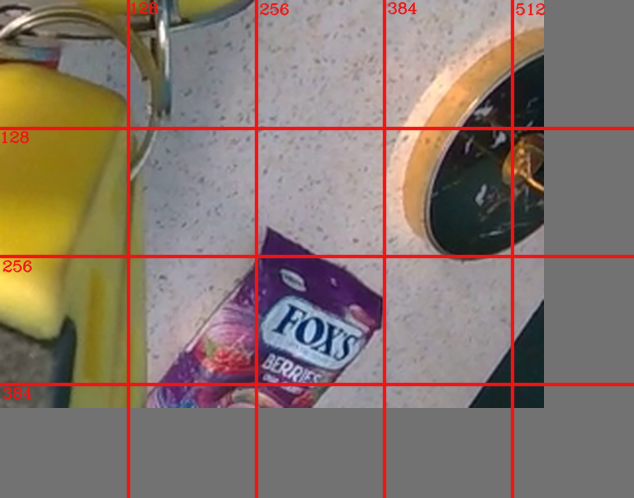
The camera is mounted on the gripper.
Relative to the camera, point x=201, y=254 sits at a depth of 430 mm.
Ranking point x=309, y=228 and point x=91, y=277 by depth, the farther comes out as point x=309, y=228.
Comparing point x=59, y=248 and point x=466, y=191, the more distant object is point x=466, y=191.
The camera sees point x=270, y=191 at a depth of 434 mm.
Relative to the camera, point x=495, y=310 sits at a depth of 641 mm.
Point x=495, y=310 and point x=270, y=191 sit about 290 mm from each other.
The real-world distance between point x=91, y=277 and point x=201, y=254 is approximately 367 mm.
